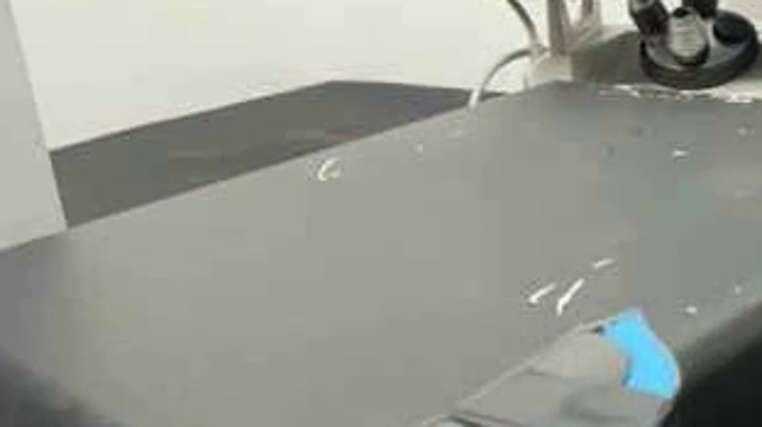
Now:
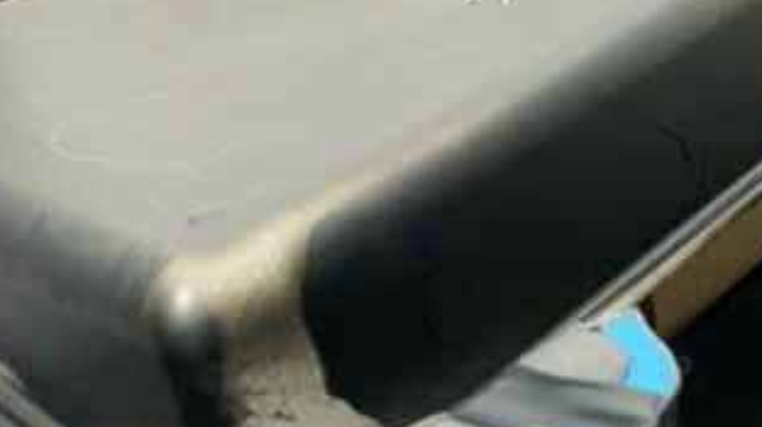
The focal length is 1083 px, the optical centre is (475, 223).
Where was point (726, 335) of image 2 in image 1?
out of view
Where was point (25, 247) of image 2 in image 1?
out of view
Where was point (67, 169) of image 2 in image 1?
[190, 426]
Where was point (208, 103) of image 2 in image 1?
[307, 374]
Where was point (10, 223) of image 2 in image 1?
out of view
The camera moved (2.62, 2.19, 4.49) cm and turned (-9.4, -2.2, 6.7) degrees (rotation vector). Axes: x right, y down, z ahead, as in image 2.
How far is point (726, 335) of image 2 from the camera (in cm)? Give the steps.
In image 1: out of view, so can't triangulate
Depth ≈ 30.3 cm
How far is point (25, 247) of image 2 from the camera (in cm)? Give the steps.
In image 1: out of view, so can't triangulate
Depth ≈ 19.2 cm
